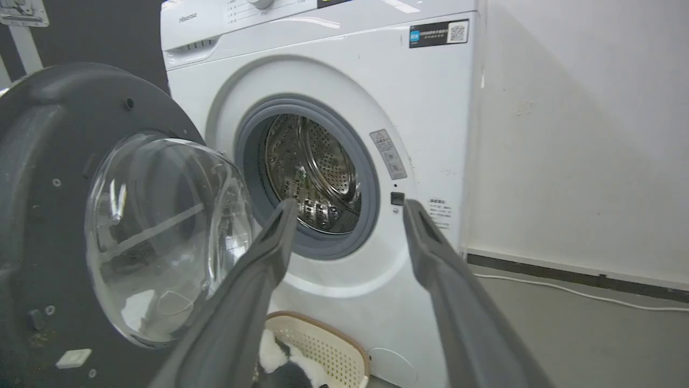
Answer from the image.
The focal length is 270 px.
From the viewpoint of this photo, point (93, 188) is 25 cm away.
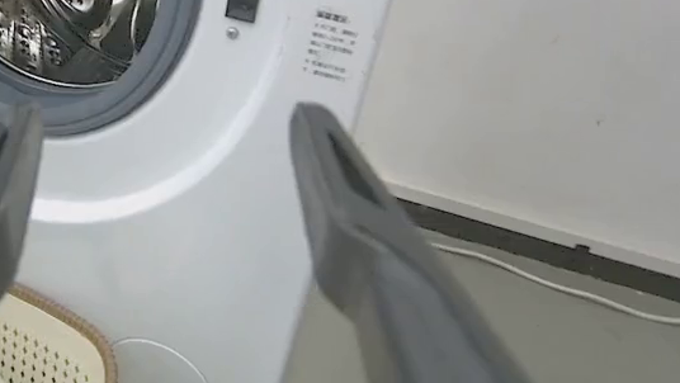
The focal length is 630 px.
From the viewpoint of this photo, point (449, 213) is 109 cm away.
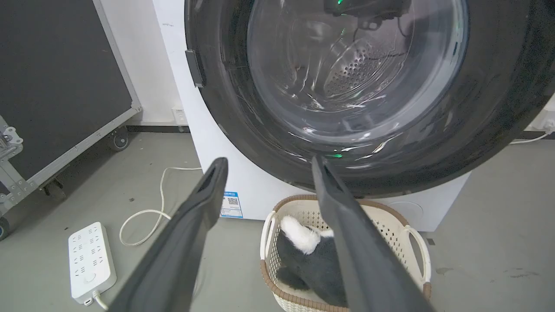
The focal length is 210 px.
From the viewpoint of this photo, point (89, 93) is 83 cm away.
